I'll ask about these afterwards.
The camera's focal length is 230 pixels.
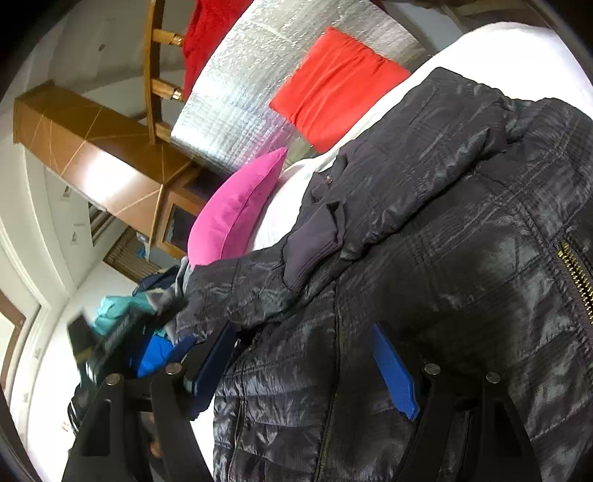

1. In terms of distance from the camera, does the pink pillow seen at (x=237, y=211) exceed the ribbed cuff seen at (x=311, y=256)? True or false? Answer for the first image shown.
True
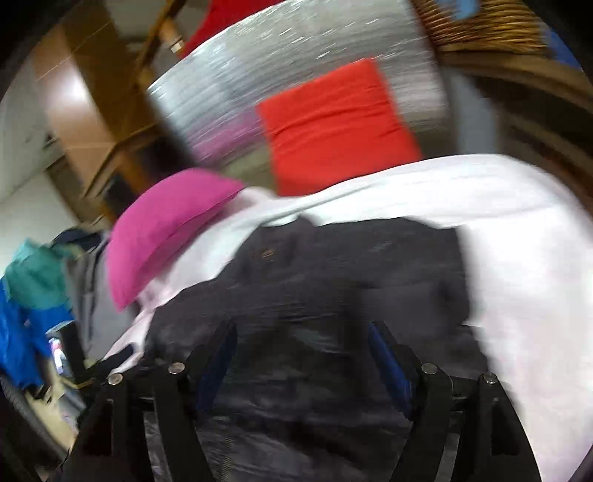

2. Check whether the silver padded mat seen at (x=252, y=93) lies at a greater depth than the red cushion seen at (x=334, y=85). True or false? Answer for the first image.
True
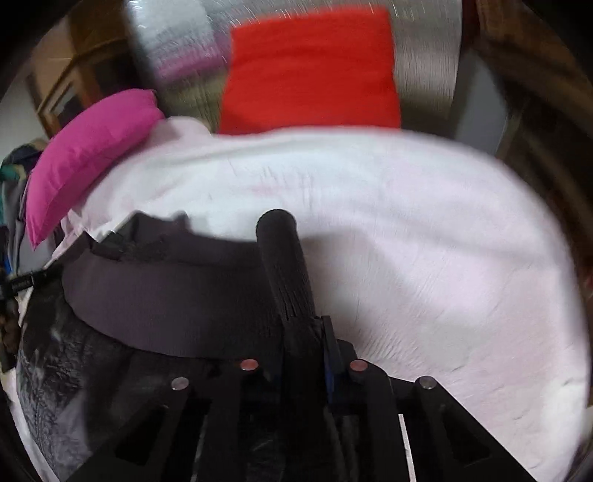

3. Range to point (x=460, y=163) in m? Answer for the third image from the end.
0.121
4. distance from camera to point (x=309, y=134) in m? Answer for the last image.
0.321
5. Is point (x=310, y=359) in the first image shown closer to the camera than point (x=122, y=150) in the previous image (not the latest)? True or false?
True
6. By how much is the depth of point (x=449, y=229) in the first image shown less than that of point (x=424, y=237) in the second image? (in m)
0.127
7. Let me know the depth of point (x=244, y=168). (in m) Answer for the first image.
0.494
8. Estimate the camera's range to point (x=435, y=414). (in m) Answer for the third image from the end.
0.049
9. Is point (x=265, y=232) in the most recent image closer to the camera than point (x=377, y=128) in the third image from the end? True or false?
True
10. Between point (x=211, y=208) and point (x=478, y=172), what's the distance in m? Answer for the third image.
0.391
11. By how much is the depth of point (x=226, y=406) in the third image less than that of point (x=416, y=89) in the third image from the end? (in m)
0.167
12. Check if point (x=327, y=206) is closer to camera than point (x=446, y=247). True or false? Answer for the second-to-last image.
False
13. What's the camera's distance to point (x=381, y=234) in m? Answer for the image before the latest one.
0.283
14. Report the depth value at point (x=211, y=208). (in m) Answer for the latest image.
0.264
